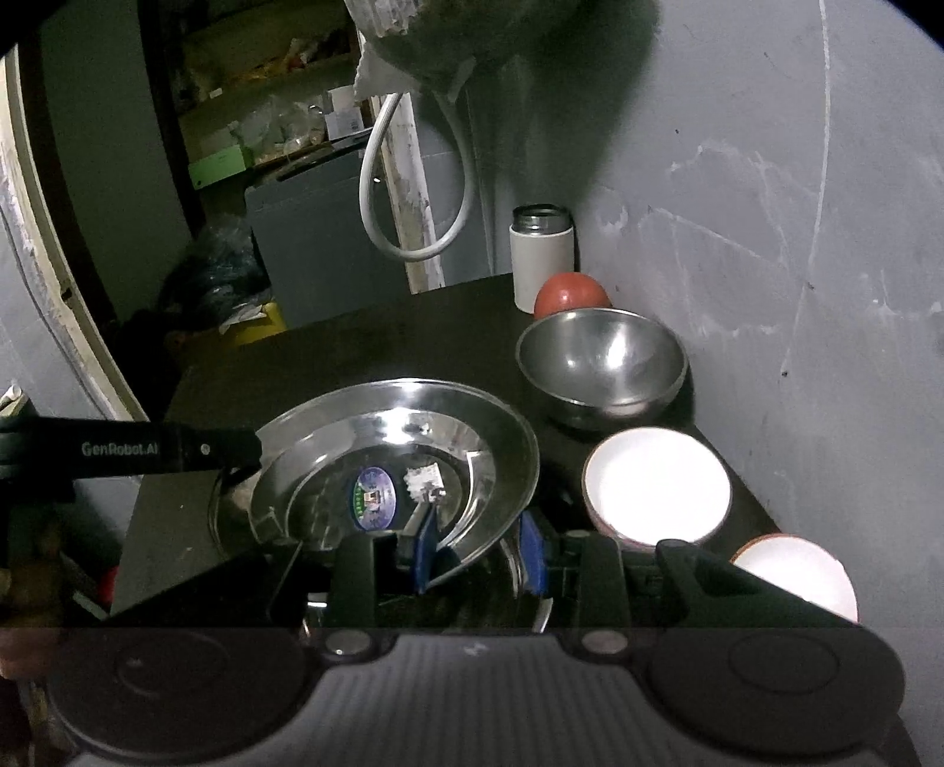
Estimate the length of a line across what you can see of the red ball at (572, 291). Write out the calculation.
Real span ≈ 6.2 cm
Endpoints: (535, 298), (602, 286)
Span in the image = √((602 - 535)² + (298 - 286)²) = 68 px
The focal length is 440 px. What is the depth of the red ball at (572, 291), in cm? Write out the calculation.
Distance = focal length · real span / span in the image = 440 · 6.2 / 68 = 40.1 cm
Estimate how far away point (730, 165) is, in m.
0.194
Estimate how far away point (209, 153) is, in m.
1.372
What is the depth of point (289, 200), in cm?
91.2
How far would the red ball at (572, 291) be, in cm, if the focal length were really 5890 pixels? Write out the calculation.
Distance = focal length · real span / span in the image = 5890 · 6.2 / 68 = 537.0 cm
